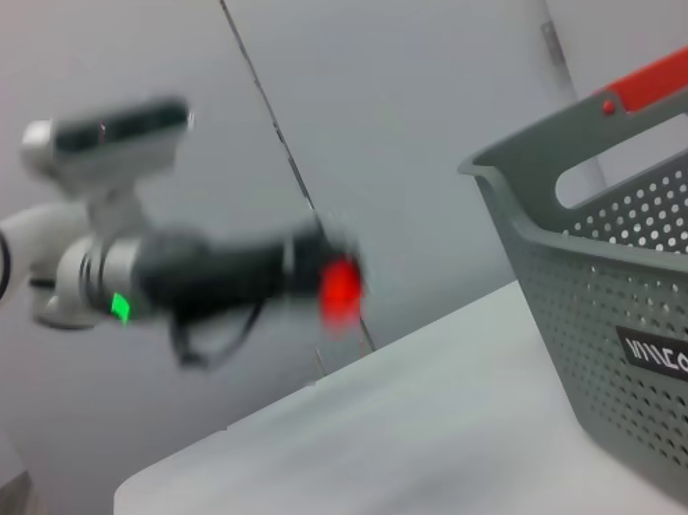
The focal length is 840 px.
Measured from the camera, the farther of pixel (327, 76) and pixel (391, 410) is pixel (327, 76).
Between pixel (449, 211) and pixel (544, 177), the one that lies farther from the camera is pixel (449, 211).
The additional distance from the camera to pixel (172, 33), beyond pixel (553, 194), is 31 centimeters.
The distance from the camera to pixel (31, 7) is 85 centimeters.
